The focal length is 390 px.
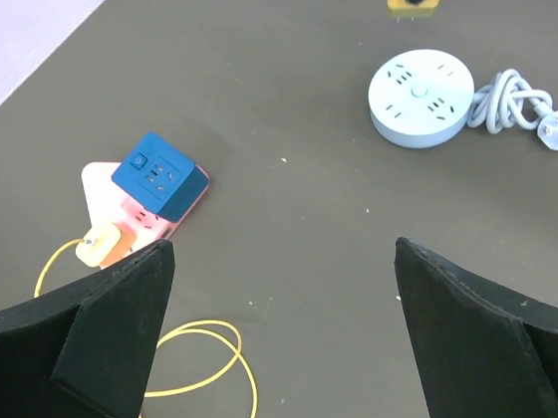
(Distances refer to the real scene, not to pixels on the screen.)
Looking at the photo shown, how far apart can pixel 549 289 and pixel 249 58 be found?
15.88 inches

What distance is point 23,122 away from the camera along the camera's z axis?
53.6 centimetres

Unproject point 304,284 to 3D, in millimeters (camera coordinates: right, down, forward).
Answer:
(25, 74, 384)

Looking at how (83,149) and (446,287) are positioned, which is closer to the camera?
(446,287)

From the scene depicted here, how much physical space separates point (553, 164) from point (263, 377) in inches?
13.43

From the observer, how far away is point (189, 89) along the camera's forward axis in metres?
0.489

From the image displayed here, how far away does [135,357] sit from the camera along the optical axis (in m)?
0.114

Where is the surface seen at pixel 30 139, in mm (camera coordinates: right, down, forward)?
(-338, -94, 523)

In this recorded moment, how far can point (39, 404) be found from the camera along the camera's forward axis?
0.071 meters

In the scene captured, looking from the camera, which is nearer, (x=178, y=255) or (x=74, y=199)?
(x=178, y=255)

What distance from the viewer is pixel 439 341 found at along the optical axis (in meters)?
0.106

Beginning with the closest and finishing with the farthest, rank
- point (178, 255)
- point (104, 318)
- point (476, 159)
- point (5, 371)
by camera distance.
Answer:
1. point (5, 371)
2. point (104, 318)
3. point (476, 159)
4. point (178, 255)

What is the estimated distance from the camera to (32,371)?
68 millimetres

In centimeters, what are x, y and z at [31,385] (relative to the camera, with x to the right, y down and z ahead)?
(-4.3, 3.1, 6.8)

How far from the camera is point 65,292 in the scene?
0.312 ft

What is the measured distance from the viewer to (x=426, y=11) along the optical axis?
316mm

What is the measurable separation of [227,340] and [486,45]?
0.417m

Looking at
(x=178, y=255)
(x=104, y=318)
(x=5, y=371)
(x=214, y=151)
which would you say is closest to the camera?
(x=5, y=371)

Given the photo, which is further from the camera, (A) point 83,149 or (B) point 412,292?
(A) point 83,149

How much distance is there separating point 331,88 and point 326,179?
0.371 feet

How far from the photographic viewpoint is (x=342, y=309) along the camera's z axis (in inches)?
14.55

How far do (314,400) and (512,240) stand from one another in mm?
232

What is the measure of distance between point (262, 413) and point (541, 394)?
13.28 inches
